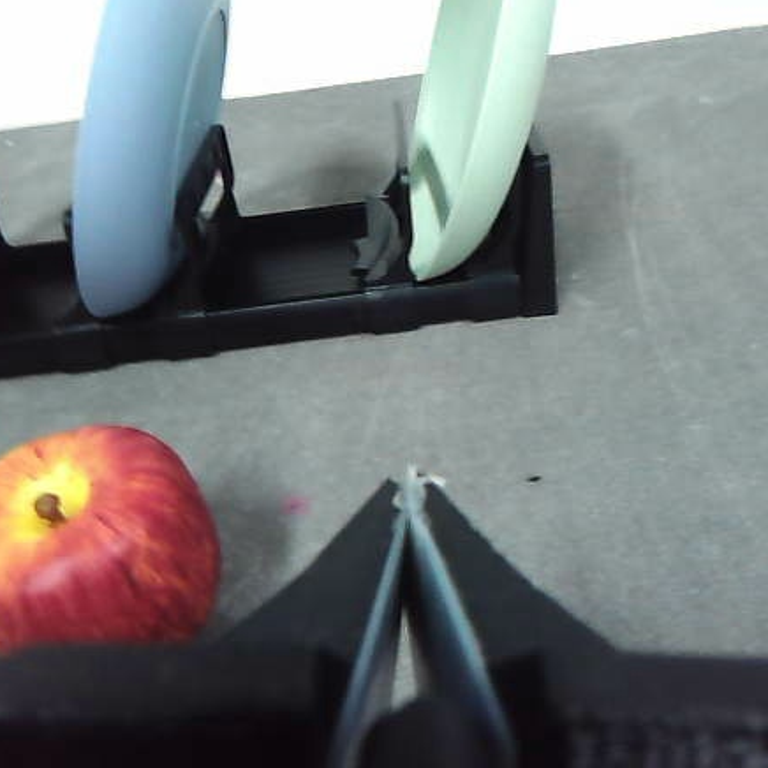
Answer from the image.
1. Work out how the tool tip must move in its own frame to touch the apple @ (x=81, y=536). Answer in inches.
It's 4 inches left, 2 inches down and 3 inches forward in the gripper's frame.
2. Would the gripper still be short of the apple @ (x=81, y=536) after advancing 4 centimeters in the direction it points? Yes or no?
Yes.
